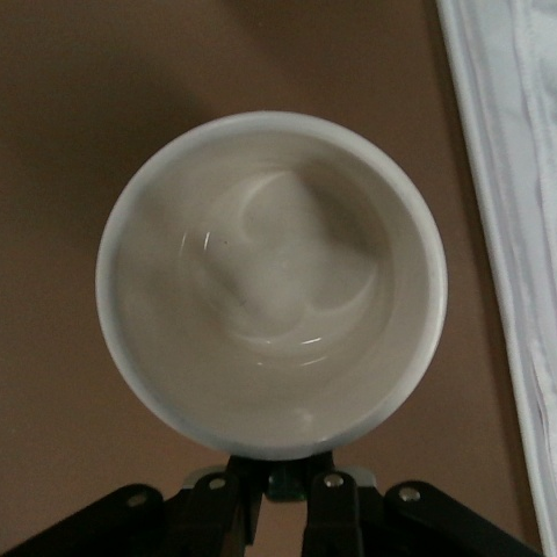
**Question:** the cup, width
[centimetres]
**Answer:** 10.4 centimeters

**Question:** Checking: how far is the cup from my camera right now in centimetres?
**Answer:** 19.6 centimeters

